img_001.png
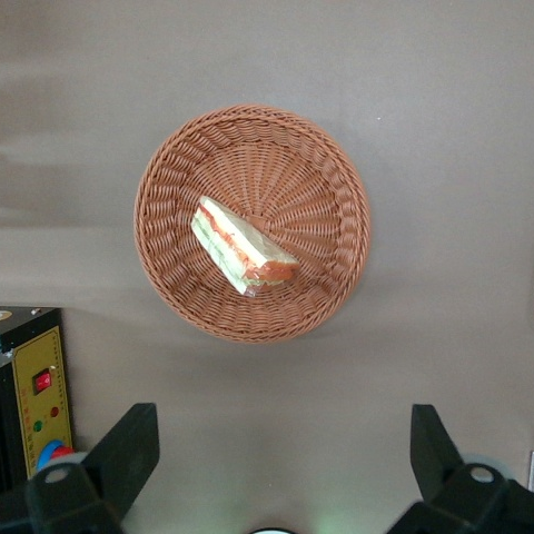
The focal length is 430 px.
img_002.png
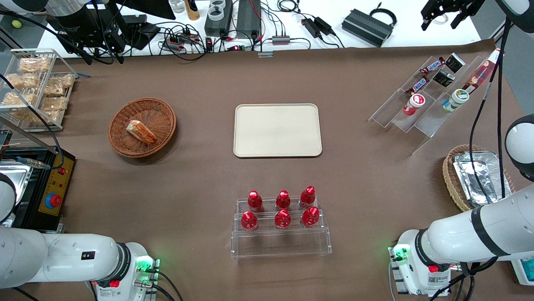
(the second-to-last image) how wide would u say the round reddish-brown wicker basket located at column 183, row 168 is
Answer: Roughly 29.3 cm.
